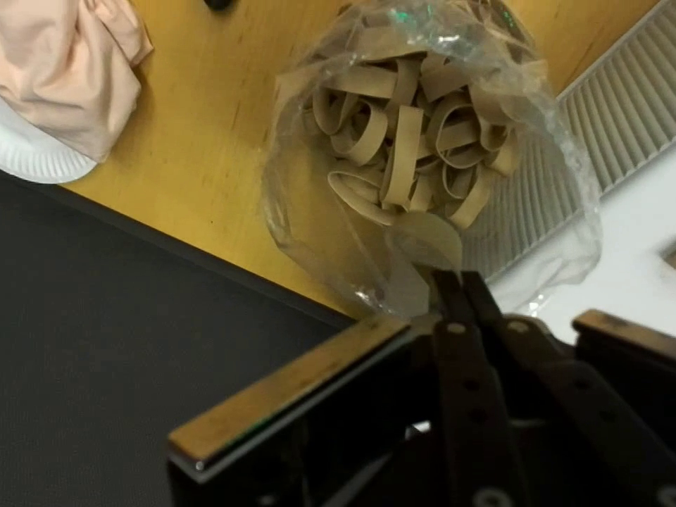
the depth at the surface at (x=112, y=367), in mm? Depth: 544 mm.
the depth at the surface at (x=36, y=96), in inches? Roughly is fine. I'd estimate 17 in.
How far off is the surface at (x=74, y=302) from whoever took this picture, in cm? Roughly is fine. Roughly 56 cm from the viewpoint.
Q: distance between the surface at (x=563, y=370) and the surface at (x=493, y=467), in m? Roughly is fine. My estimate is 0.04 m.
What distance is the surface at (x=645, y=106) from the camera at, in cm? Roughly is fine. 27 cm or so.
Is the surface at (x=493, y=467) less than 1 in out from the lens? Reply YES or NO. NO.
